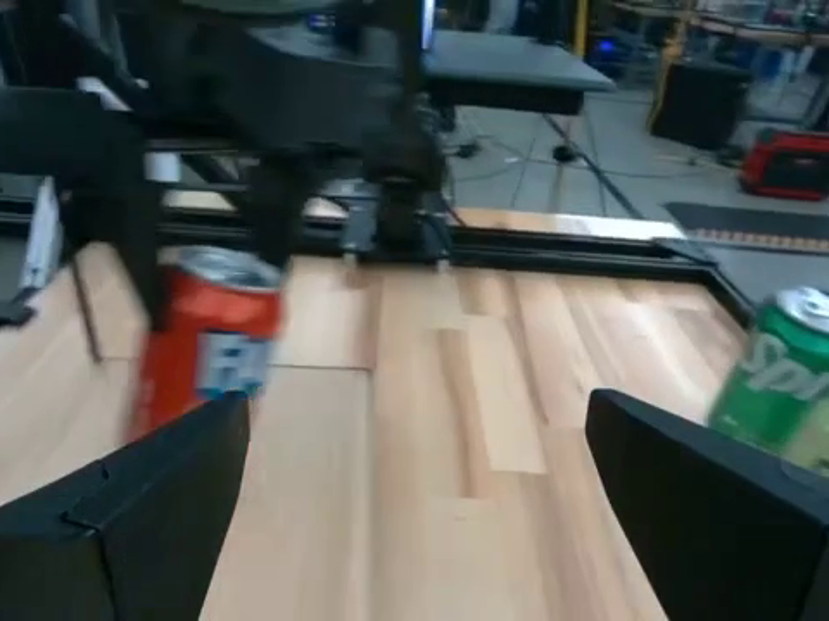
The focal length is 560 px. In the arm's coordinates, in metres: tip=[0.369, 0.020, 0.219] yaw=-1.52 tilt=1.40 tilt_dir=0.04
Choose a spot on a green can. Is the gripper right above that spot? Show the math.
Green can: pixel (809, 351)
Going straight down, the gripper lands: below the image
Error right in the image: about 0.277 m
Error up in the image: about 0.210 m
Image right, in the arm's axes = (cos(yaw), sin(yaw)) = (cos(-1.52), sin(-1.52)) = (0.051, -0.999)
Image up, in the arm's axes = (-sin(yaw), cos(yaw)) = (0.999, 0.051)
Move = error right * image right + error up * image up = 0.277 * (0.051, -0.999) + 0.210 * (0.999, 0.051) = (0.224, -0.266) m
Goal = tip + move = (0.369, 0.020) + (0.224, -0.266) = (0.593, -0.246) m
Length of the move = sqrt(0.224^2 + (-0.266)^2) = 0.348 m
Lined up (within 0.02 m)? 0.348 >= 0.02, so no
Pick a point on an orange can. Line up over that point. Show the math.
Orange can: pixel (206, 359)
Going straight down, the gripper lands: below the image
Error right in the image: about -0.081 m
Error up in the image: about 0.124 m
Image right, in the arm's axes = (cos(yaw), sin(yaw)) = (cos(-1.52), sin(-1.52)) = (0.051, -0.999)
Image up, in the arm's axes = (-sin(yaw), cos(yaw)) = (0.999, 0.051)
Move = error right * image right + error up * image up = -0.081 * (0.051, -0.999) + 0.124 * (0.999, 0.051) = (0.120, 0.087) m
Goal = tip + move = (0.369, 0.020) + (0.120, 0.087) = (0.489, 0.107) m
Length of the move = sqrt(0.120^2 + 0.087^2) = 0.148 m
Lined up already (within 0.02 m)? 0.148 >= 0.02, so no
